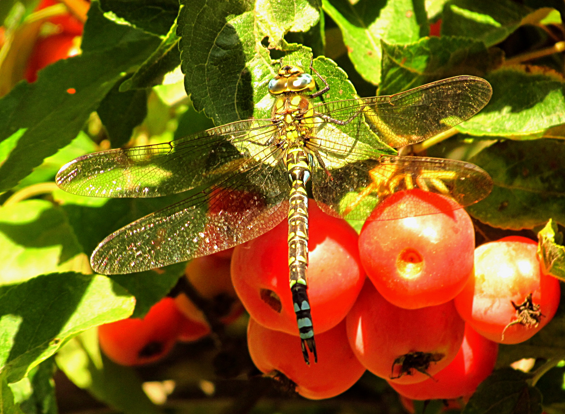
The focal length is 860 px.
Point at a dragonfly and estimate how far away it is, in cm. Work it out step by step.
Pixel: (280, 176)
Opposite edges: (59, 186), (486, 101)
Span in the image = √((486 − 59)² + (186 − 101)²) = 435 px
Real span ≈ 10.3 cm
Depth = focal length × real span ÷ span in the image = 860 × 10.3 ÷ 435 = 20.4 cm
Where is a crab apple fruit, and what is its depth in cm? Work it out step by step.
Pixel: (322, 274)
Opposite edges: (236, 291), (358, 257)
Span in the image = √((358 − 236)² + (291 − 257)²) = 127 px
Real span ≈ 2.7 cm
Depth = focal length × real span ÷ span in the image = 860 × 2.7 ÷ 127 = 18.3 cm
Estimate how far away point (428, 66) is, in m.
0.199
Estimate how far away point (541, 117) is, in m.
0.192
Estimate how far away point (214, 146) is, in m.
0.213
